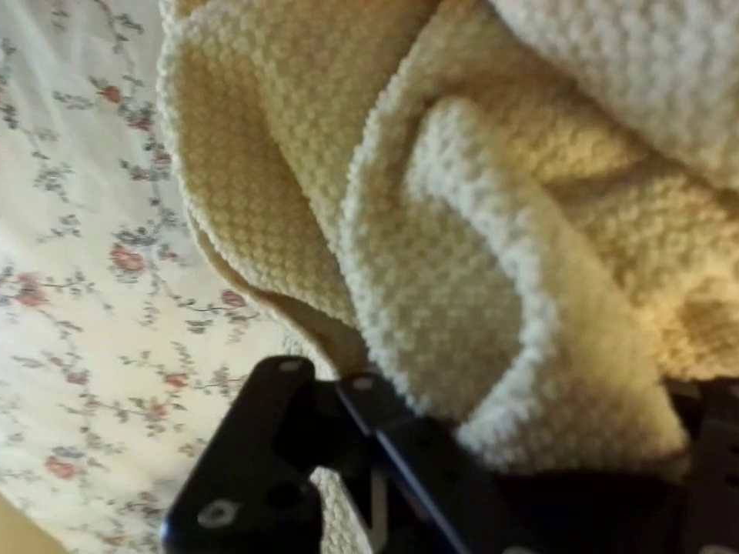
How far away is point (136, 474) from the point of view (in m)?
0.768

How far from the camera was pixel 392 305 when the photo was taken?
0.103m

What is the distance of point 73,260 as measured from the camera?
2.006ft

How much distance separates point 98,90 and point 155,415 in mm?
392

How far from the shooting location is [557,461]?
8.5cm

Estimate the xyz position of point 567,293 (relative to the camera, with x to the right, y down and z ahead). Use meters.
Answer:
(0.030, 0.002, 0.084)

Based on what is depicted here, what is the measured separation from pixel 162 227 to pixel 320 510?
0.527 metres

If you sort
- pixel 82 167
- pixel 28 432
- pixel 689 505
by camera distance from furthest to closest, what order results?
pixel 28 432
pixel 82 167
pixel 689 505

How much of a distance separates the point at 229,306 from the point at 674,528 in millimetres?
562

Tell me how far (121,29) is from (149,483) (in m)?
0.576

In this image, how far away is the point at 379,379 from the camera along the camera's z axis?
0.116m

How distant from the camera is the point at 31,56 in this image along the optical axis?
1.665ft

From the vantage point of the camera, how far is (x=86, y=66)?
501 mm

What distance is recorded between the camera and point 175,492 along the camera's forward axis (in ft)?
2.531

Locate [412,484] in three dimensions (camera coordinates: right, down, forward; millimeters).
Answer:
(7, 31, 85)

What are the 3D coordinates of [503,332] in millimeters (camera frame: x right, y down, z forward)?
(22, 9, 93)

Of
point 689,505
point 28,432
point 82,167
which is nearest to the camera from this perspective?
point 689,505

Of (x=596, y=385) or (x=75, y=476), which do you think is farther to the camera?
(x=75, y=476)

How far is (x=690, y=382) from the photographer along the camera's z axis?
11.1 centimetres

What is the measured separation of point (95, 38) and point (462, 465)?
20.55 inches

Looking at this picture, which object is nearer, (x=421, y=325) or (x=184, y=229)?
(x=421, y=325)

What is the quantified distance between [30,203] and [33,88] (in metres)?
0.121

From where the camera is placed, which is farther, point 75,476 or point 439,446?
point 75,476
